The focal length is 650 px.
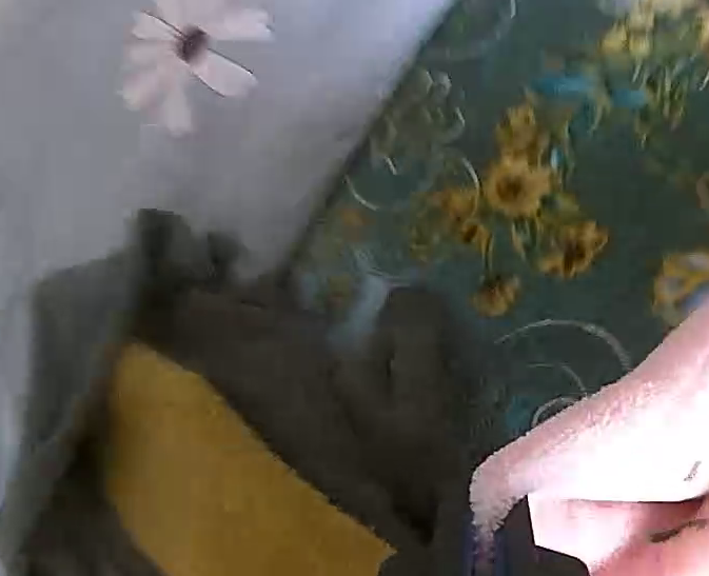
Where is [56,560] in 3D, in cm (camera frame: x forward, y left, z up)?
(41.7, 22.8, -19.4)

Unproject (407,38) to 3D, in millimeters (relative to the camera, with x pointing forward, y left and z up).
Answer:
(434, -32, 175)

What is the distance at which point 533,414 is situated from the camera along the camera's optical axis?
1.171 feet

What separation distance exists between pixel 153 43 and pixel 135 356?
0.339 metres

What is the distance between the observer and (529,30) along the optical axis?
0.384m

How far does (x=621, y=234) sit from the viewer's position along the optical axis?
335 mm

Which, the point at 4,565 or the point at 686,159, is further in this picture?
the point at 4,565

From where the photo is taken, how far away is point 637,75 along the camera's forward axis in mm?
336

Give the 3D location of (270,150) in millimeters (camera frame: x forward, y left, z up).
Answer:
(475, 64, 102)

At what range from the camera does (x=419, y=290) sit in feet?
1.364

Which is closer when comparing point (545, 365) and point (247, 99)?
point (545, 365)

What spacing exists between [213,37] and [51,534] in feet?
1.334

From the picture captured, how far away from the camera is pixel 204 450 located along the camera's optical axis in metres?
0.351

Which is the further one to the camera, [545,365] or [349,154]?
[349,154]

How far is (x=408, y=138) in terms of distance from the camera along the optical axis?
17.11 inches

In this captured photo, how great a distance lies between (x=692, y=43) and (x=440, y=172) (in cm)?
17.8

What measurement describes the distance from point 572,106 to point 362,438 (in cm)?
23.0

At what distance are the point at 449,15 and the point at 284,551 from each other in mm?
355

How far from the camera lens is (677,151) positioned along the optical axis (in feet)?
1.043

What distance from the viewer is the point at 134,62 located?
1.982 ft

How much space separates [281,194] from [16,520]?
30.9 centimetres
